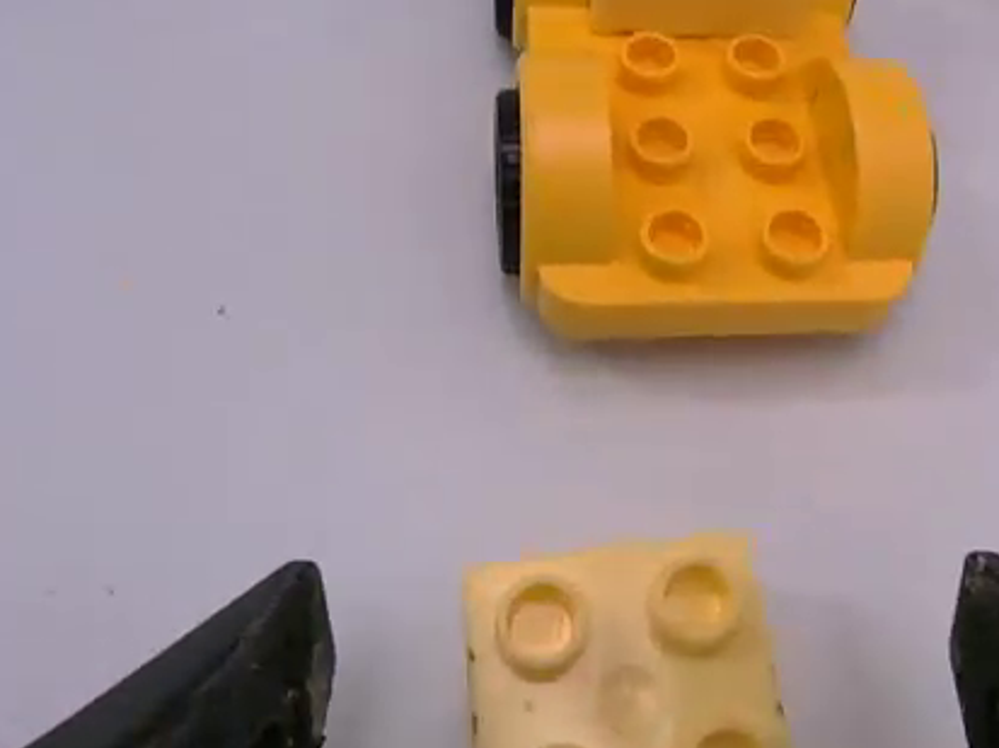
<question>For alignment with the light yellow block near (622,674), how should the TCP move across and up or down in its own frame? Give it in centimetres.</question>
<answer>Left by 0.2 cm, down by 0.6 cm.</answer>
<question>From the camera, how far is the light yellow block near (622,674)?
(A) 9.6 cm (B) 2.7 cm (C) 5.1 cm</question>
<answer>A</answer>
